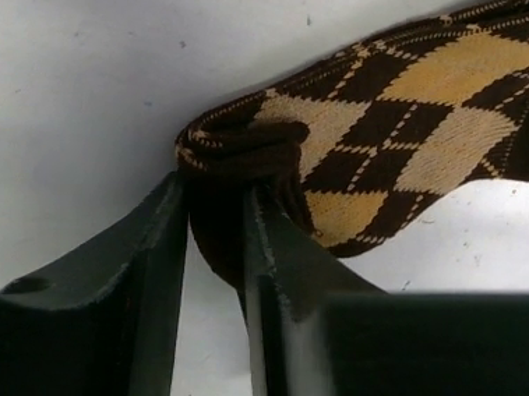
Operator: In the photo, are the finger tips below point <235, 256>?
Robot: No
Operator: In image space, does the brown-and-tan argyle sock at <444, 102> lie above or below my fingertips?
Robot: Above
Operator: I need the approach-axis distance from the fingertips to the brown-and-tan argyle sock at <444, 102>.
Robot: About 3.3 cm
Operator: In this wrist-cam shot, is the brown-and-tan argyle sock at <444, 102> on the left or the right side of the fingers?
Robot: Right
